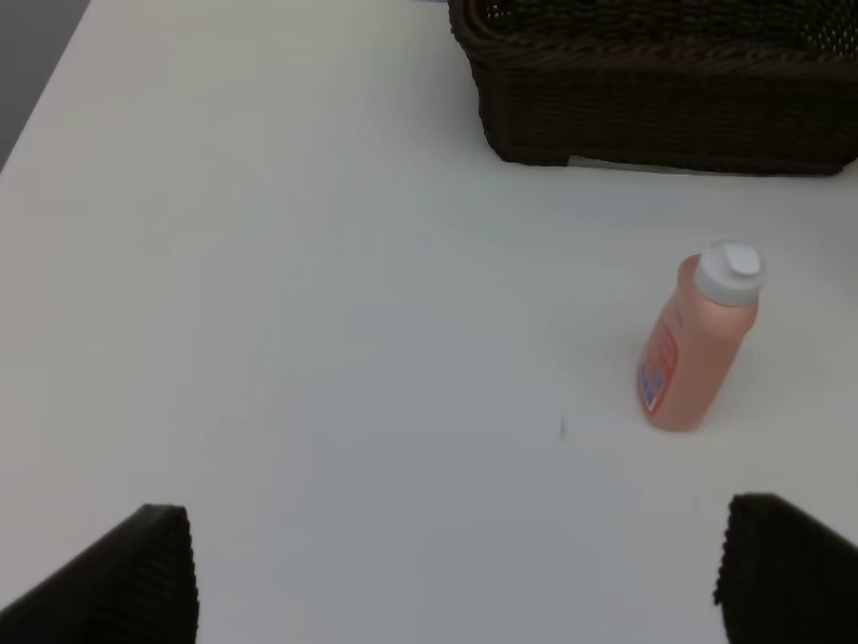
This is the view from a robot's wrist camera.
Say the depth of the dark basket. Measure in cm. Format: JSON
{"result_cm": 46.3}
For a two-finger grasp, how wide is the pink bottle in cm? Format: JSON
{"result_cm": 3.9}
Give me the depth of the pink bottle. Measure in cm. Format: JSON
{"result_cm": 35.0}
